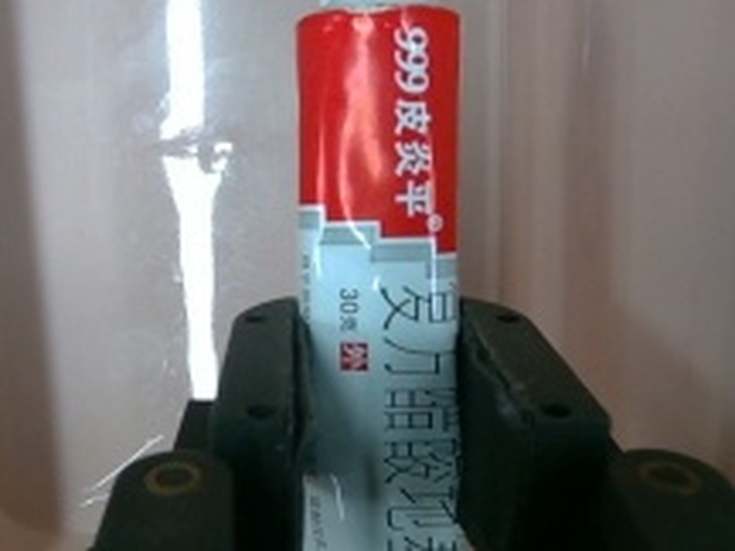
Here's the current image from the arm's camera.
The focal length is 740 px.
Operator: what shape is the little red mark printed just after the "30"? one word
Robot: Square
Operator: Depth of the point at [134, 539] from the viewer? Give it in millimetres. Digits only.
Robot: 60
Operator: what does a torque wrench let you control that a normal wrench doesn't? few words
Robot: How tightly a fastener is turned
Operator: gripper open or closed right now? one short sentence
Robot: It's closed on an object.
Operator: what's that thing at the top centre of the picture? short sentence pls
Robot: It's a red and white tube with Chinese writing on it.
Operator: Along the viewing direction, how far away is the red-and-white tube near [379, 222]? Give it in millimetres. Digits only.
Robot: 95
